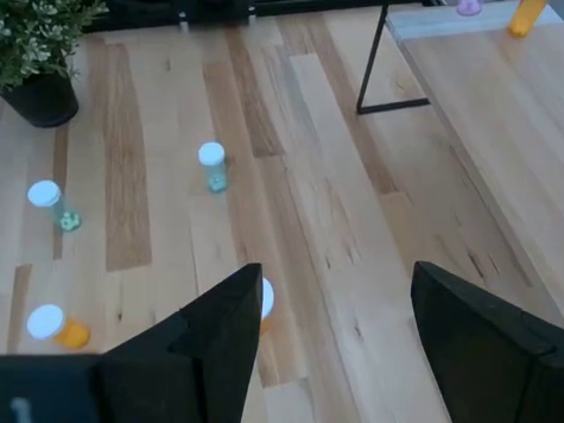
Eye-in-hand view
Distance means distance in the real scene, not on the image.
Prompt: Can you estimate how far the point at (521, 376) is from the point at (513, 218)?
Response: Straight line: 258 mm.

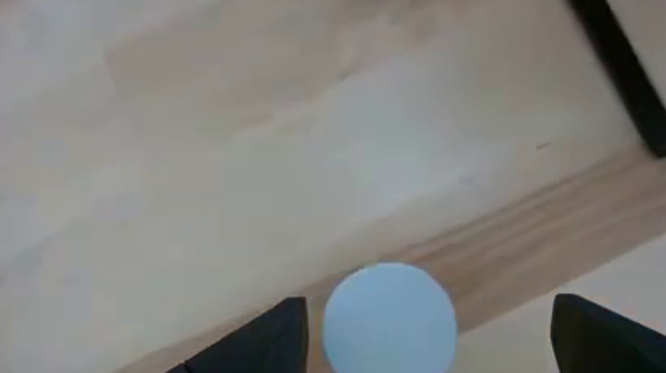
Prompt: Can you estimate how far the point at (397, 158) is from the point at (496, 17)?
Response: Straight line: 58 mm.

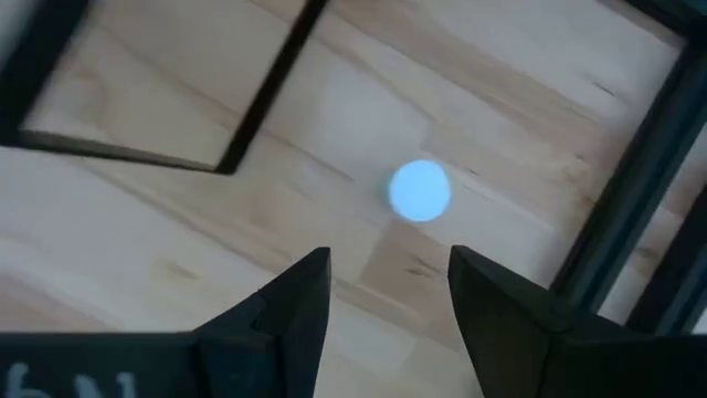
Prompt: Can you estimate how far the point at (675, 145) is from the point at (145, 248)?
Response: Straight line: 322 mm.

